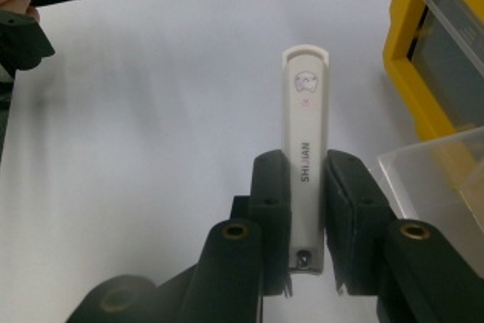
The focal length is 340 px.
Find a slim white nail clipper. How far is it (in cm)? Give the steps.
Pixel: (304, 65)
Endpoints: (305, 45), (305, 271)
Size in the image = 271 − 45 = 226 px
Actual size ≈ 5.9 cm
Distance from the camera = focal length × actual size ÷ size in the image = 340 × 5.9 ÷ 226 = 8.9 cm
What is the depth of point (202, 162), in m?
0.28
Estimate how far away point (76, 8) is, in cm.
38.9
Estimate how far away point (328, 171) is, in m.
0.09
